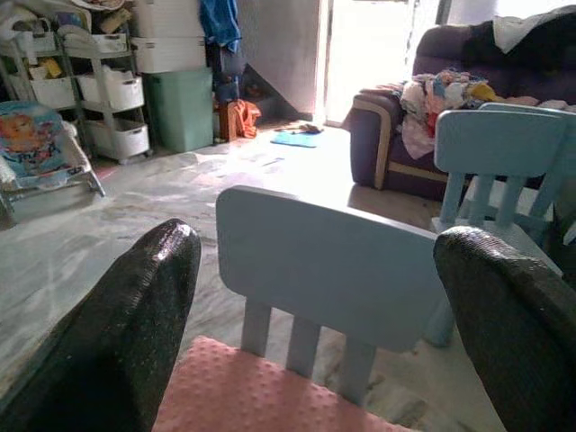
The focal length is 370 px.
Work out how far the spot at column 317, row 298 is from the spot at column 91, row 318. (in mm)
524mm.
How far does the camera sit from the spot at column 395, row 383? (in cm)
100.6cm.
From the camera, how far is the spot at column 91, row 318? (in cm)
6.1cm.
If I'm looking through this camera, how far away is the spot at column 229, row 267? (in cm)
62.3cm.
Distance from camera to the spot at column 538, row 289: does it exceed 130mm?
No.
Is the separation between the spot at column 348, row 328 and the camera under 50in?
Yes.
